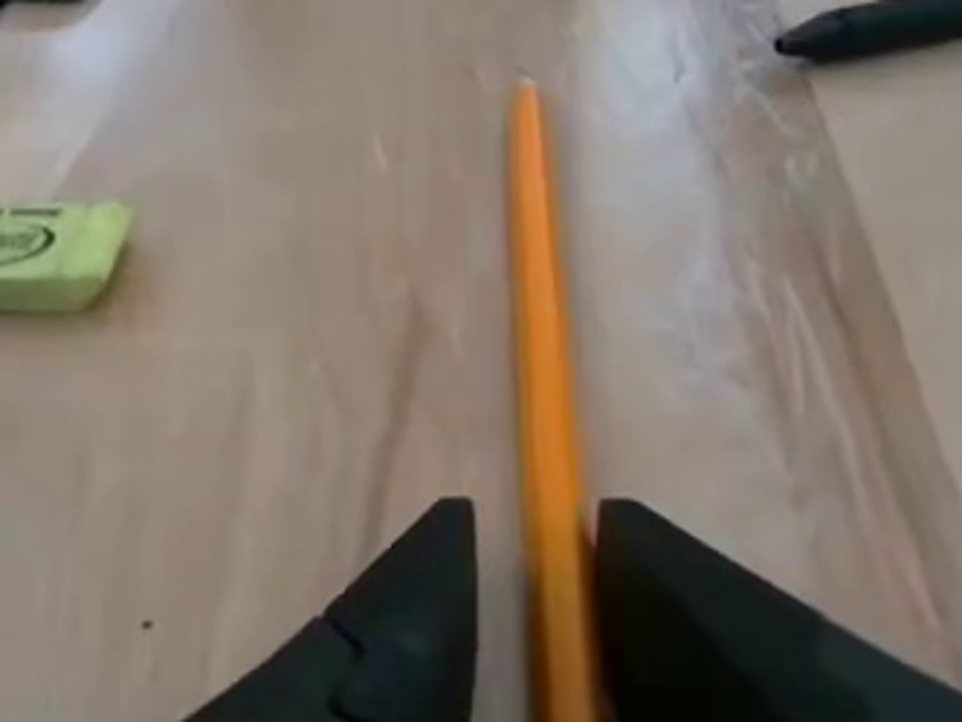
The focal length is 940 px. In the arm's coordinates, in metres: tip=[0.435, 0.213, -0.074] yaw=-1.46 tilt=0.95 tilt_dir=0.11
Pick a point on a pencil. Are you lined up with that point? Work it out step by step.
Pencil: pixel (543, 433)
Going straight down, the gripper lands at: (531, 537)
Error right in the picture ≈ 0.003 m
Error up in the picture ≈ 0.015 m
Picture right, in the arm's axes = (cos(yaw), sin(yaw)) = (cos(-1.46), sin(-1.46)) = (0.111, -0.994)
Picture up, in the arm's axes = (-sin(yaw), cos(yaw)) = (0.994, 0.111)
Move = error right · picture right + error up · picture up = 0.003 · (0.111, -0.994) + 0.015 · (0.994, 0.111) = (0.015, -0.001) m
New position = tip + move = (0.435, 0.213) + (0.015, -0.001) = (0.450, 0.212) m
Distance to move = √(0.015² + (-0.001)²) = 0.015 m
Lined up (within 0.02 m)? 0.015 < 0.02, so yes
